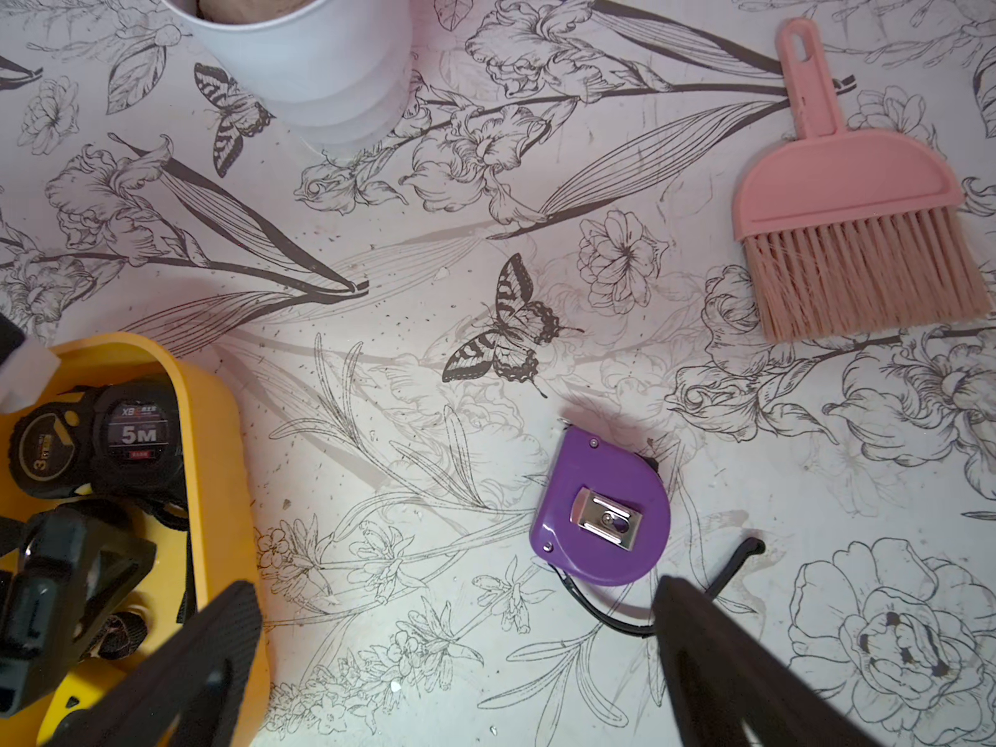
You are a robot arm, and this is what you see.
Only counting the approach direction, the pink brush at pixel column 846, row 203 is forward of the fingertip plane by 20.2 cm.
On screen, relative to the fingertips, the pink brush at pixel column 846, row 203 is higher.
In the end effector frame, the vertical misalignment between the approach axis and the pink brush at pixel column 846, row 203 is 5.7 cm up.
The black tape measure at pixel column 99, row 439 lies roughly 25.8 cm from the fingertips.
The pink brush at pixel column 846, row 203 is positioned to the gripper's right.
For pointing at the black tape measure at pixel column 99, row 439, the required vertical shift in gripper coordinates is down.
